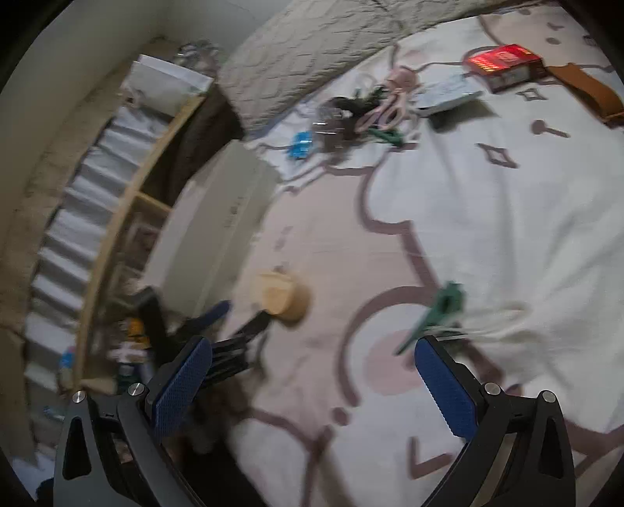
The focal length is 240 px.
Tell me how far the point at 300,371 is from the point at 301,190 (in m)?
0.244

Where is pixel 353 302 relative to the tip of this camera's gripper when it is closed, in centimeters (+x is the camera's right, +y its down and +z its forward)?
(2.8, -1.2, 4.7)

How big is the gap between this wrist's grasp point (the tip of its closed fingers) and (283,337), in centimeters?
10.1

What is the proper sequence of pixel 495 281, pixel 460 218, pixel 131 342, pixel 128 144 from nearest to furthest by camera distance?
1. pixel 495 281
2. pixel 460 218
3. pixel 131 342
4. pixel 128 144

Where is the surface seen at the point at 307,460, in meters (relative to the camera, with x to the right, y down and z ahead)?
(-0.005, 0.139, 0.135)

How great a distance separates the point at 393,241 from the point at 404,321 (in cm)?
6.1

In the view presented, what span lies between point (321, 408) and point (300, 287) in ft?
0.359

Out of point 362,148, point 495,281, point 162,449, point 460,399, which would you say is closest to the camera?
point 162,449

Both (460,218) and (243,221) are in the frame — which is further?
(243,221)

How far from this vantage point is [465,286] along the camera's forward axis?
11.7 cm

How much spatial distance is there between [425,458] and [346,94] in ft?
1.622

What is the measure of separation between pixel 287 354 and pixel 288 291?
0.185 feet

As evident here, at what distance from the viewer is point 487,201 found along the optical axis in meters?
0.122

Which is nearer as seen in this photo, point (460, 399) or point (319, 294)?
point (460, 399)

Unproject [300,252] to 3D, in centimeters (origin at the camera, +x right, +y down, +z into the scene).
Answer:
(-1.4, -1.8, 25.9)

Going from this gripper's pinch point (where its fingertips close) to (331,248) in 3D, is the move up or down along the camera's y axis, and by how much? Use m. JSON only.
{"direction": "up", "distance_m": 0.056}

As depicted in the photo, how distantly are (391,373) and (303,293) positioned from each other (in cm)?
11.0

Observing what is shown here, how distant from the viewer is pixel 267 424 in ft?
0.598

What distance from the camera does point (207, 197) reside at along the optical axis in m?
0.335

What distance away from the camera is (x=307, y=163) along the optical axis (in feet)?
1.186

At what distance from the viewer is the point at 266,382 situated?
0.210 m

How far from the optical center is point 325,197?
0.272m

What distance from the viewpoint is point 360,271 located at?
183mm

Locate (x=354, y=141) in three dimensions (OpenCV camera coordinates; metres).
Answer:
(0.051, -0.163, 0.276)

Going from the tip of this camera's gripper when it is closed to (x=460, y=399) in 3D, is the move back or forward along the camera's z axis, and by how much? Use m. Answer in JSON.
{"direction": "back", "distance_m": 0.068}

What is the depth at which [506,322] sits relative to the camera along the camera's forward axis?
0.299 ft

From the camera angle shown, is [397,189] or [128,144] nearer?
[397,189]
